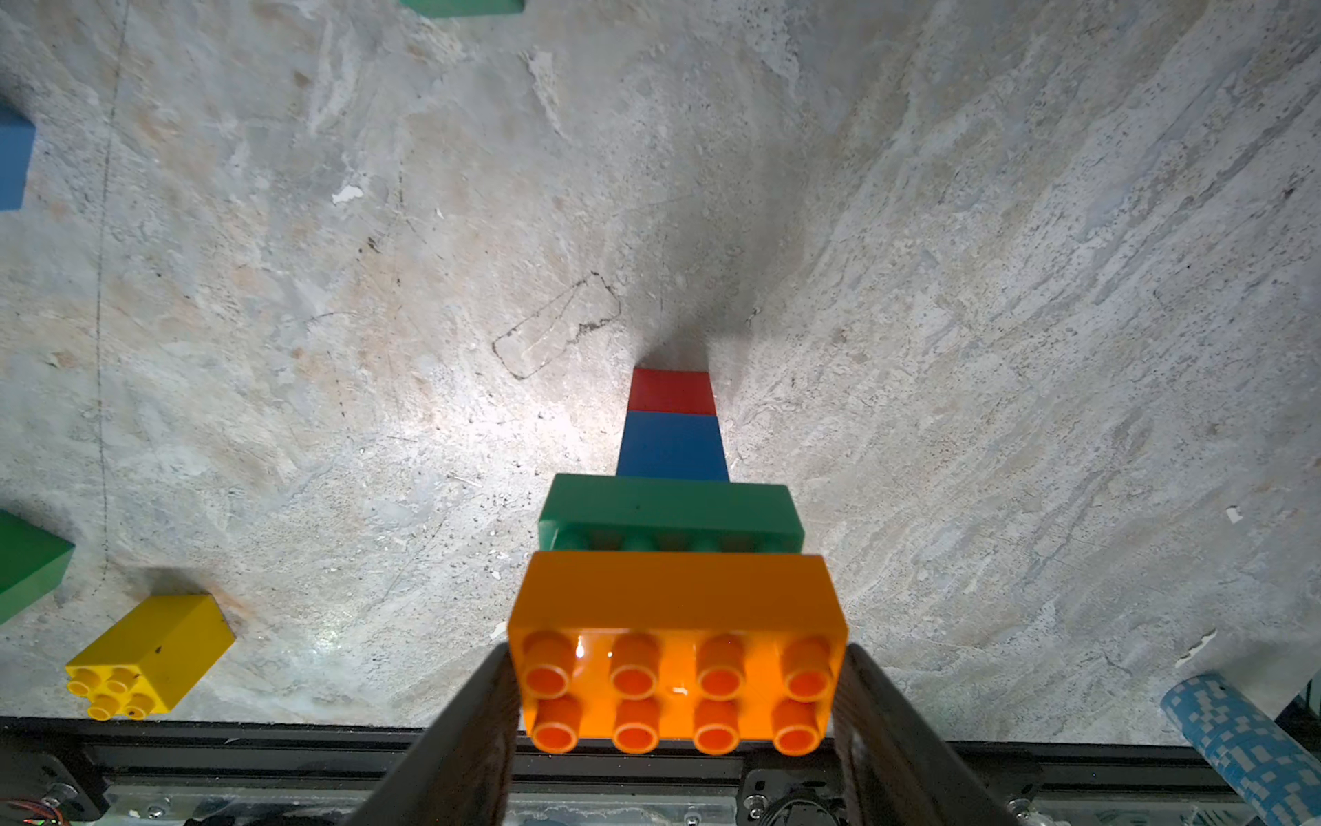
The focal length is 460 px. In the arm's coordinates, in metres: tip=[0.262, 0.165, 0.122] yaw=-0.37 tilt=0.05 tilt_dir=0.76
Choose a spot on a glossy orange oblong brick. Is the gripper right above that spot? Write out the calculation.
Glossy orange oblong brick: pixel (726, 617)
Where the gripper would land: (675, 672)
Error right in the picture ≈ 0.010 m
Error up in the picture ≈ 0.017 m
Picture right, in the arm's axes = (cos(yaw), sin(yaw)) = (cos(-0.37), sin(-0.37)) = (0.932, -0.362)
Picture up, in the arm's axes = (-sin(yaw), cos(yaw)) = (0.362, 0.932)
Move = error right · picture right + error up · picture up = 0.010 · (0.932, -0.362) + 0.017 · (0.362, 0.932) = (0.015, 0.012) m
Target = tip + move = (0.262, 0.165) + (0.015, 0.012) = (0.277, 0.177) m
Distance to move = √(0.015² + 0.012²) = 0.019 m
Lined up (within 0.02 m)? 0.019 < 0.02, so yes
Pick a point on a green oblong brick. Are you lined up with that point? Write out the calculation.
Green oblong brick: pixel (616, 511)
Where the gripper would land: (675, 672)
Error right in the picture ≈ -0.014 m
Error up in the picture ≈ 0.018 m
Picture right, in the arm's axes = (cos(yaw), sin(yaw)) = (cos(-0.37), sin(-0.37)) = (0.932, -0.362)
Picture up, in the arm's axes = (-sin(yaw), cos(yaw)) = (0.362, 0.932)
Move = error right · picture right + error up · picture up = -0.014 · (0.932, -0.362) + 0.018 · (0.362, 0.932) = (-0.007, 0.022) m
Target = tip + move = (0.262, 0.165) + (-0.007, 0.022) = (0.255, 0.187) m
Distance to move = √((-0.007)² + 0.022²) = 0.023 m
Lined up (within 0.02 m)? 0.023 ≥ 0.02, so no
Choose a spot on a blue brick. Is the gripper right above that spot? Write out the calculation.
Blue brick: pixel (671, 445)
Where the gripper would land: (675, 672)
Error right in the picture ≈ 0.001 m
Error up in the picture ≈ 0.015 m
Picture right, in the arm's axes = (cos(yaw), sin(yaw)) = (cos(-0.37), sin(-0.37)) = (0.932, -0.362)
Picture up, in the arm's axes = (-sin(yaw), cos(yaw)) = (0.362, 0.932)
Move = error right · picture right + error up · picture up = 0.001 · (0.932, -0.362) + 0.015 · (0.362, 0.932) = (0.006, 0.014) m
Target = tip + move = (0.262, 0.165) + (0.006, 0.014) = (0.268, 0.179) m
Distance to move = √(0.006² + 0.014²) = 0.015 m
Lined up (within 0.02 m)? 0.015 < 0.02, so yes
